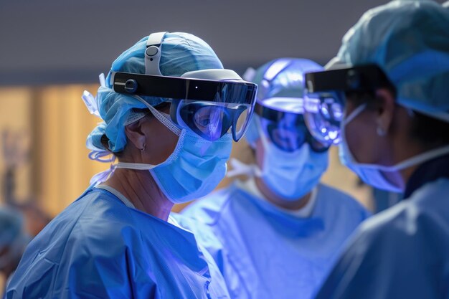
range to the ar headset at (194, 94): 1.3 m
direct distance the ar headset at (194, 94)–the surgical face mask at (188, 164): 0.1 m
